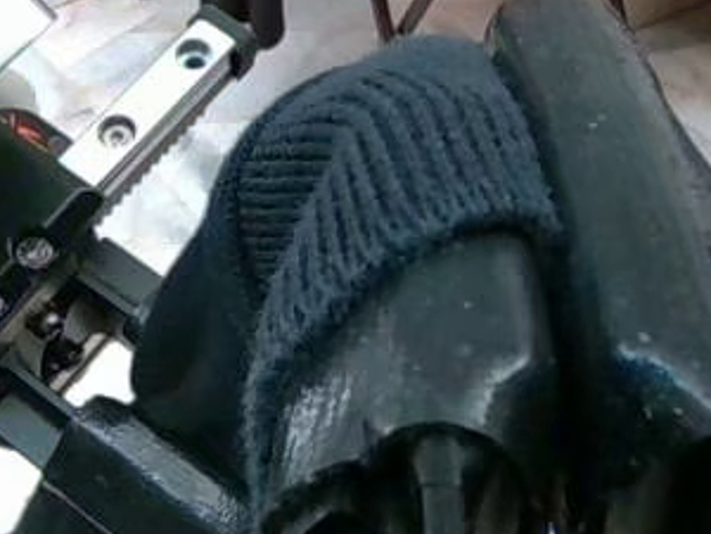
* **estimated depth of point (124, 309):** 16.1 centimetres
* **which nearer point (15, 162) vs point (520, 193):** point (520, 193)
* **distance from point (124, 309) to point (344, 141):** 10.1 centimetres
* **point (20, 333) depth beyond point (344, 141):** 8.6 centimetres
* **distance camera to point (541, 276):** 6.5 centimetres
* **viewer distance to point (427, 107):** 6.8 centimetres
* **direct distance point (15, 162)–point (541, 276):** 10.6 centimetres
